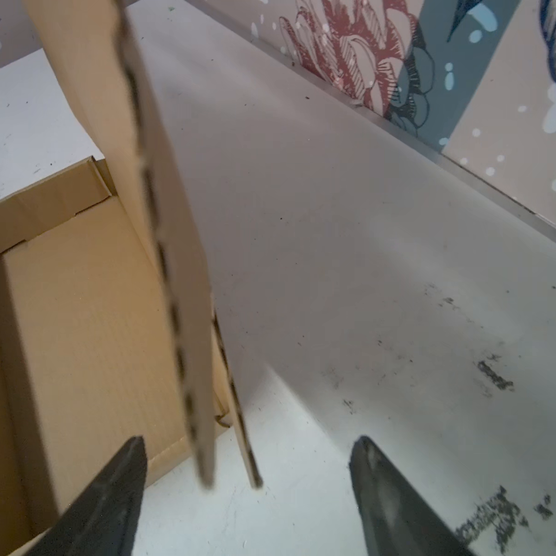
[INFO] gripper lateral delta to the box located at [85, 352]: 15.1cm to the left.
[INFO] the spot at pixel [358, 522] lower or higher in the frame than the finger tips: Lower.
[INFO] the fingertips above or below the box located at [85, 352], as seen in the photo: Below.
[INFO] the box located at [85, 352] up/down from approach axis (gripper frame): 10.0cm down.
